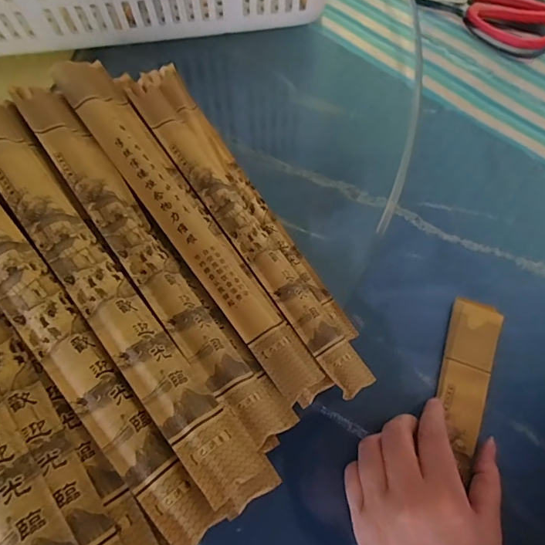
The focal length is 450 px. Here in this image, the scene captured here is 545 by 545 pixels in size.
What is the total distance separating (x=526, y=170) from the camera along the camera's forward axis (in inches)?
15.96

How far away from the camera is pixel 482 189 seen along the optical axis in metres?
0.395

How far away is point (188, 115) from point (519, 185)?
0.949 ft

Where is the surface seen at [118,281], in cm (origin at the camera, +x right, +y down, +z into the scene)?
(-7.7, 0.4, 22.9)

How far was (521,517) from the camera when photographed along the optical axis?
1.035 feet

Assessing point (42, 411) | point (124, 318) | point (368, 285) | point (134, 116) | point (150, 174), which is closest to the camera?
point (42, 411)

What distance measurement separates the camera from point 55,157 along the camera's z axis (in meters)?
0.268

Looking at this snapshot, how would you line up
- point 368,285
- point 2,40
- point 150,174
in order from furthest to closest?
point 368,285 > point 2,40 > point 150,174

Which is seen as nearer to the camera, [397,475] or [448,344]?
[397,475]

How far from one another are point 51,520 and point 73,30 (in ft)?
1.193

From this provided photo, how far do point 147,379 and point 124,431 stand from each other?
2.3 cm

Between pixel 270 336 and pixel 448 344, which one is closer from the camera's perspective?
pixel 270 336

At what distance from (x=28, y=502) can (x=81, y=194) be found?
0.159 meters

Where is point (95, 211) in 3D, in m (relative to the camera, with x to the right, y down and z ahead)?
(-0.100, -0.034, 0.256)

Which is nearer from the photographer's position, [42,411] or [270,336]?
[42,411]

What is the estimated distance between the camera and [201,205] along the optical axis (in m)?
0.297

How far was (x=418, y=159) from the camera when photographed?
0.402 meters

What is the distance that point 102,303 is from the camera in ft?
0.702

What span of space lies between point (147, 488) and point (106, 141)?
207 mm

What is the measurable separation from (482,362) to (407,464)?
10.6 cm

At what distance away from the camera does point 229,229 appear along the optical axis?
0.294 metres

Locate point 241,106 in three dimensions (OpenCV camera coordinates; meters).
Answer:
(-0.033, -0.177, 0.485)

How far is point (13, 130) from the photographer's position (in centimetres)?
26.7
